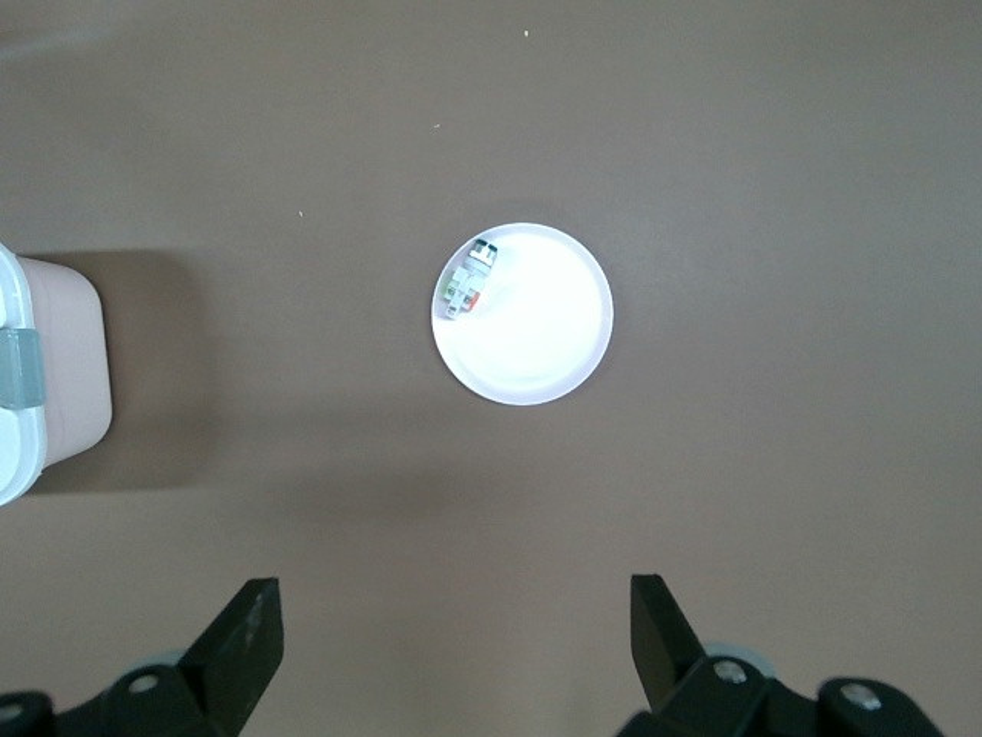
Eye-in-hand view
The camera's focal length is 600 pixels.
Am I right that the pink plate is wider than 30 centimetres? Return a boolean. False
How far from the camera would you say the pink plate is? Answer in a sentence. Judging by eye, the pink plate is 62.0 centimetres from the camera.
